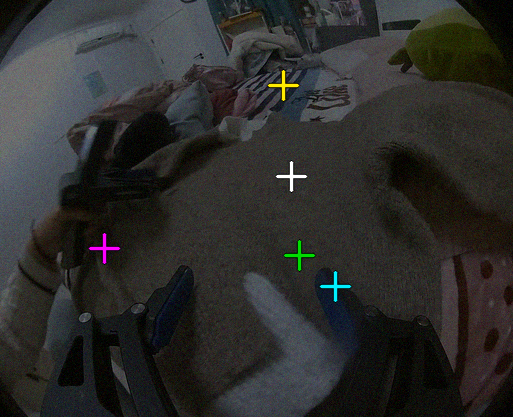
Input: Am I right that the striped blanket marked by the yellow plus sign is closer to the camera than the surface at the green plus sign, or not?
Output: no
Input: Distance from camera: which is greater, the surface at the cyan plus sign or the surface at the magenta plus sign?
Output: the surface at the magenta plus sign
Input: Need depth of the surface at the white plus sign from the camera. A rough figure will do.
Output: 225 mm
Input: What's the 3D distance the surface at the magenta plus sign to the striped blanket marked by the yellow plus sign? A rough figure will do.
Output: 757 mm
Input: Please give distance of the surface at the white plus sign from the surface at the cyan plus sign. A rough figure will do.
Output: 158 mm
